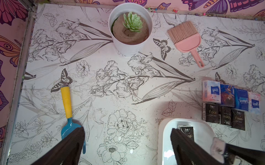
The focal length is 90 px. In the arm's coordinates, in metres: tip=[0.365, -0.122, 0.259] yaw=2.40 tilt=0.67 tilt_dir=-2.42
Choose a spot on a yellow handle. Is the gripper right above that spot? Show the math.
Yellow handle: at (66, 102)
Going straight down, the gripper lands at: (123, 110)
Error right in the image ≈ -0.190 m
Error up in the image ≈ 0.025 m
Image right, in the arm's axes = (cos(yaw), sin(yaw)) = (cos(2.40), sin(2.40)) = (-0.737, 0.675)
Image up, in the arm's axes = (-sin(yaw), cos(yaw)) = (-0.675, -0.737)
Move = error right · image right + error up · image up = -0.190 · (-0.737, 0.675) + 0.025 · (-0.675, -0.737) = (0.123, -0.147) m
Target = tip + move = (0.365, -0.122) + (0.123, -0.147) = (0.488, -0.269) m
Distance to move = √(0.123² + (-0.147)²) = 0.192 m
Lined up (within 0.02 m)? 0.192 ≥ 0.02, so no
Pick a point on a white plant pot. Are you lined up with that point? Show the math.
White plant pot: at (129, 28)
Going straight down, the gripper lands at: (123, 110)
Error right in the image ≈ 0.014 m
Error up in the image ≈ 0.219 m
Image right, in the arm's axes = (cos(yaw), sin(yaw)) = (cos(2.40), sin(2.40)) = (-0.737, 0.675)
Image up, in the arm's axes = (-sin(yaw), cos(yaw)) = (-0.675, -0.737)
Move = error right · image right + error up · image up = 0.014 · (-0.737, 0.675) + 0.219 · (-0.675, -0.737) = (-0.158, -0.152) m
Target = tip + move = (0.365, -0.122) + (-0.158, -0.152) = (0.207, -0.274) m
Distance to move = √((-0.158)² + (-0.152)²) = 0.219 m
Lined up (within 0.02 m)? 0.219 ≥ 0.02, so no
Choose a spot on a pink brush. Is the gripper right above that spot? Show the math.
Pink brush: at (185, 38)
Going straight down, the gripper lands at: (123, 110)
Error right in the image ≈ 0.258 m
Error up in the image ≈ 0.272 m
Image right, in the arm's axes = (cos(yaw), sin(yaw)) = (cos(2.40), sin(2.40)) = (-0.737, 0.675)
Image up, in the arm's axes = (-sin(yaw), cos(yaw)) = (-0.675, -0.737)
Move = error right · image right + error up · image up = 0.258 · (-0.737, 0.675) + 0.272 · (-0.675, -0.737) = (-0.374, -0.026) m
Target = tip + move = (0.365, -0.122) + (-0.374, -0.026) = (-0.009, -0.148) m
Distance to move = √((-0.374)² + (-0.026)²) = 0.375 m
Lined up (within 0.02 m)? 0.375 ≥ 0.02, so no
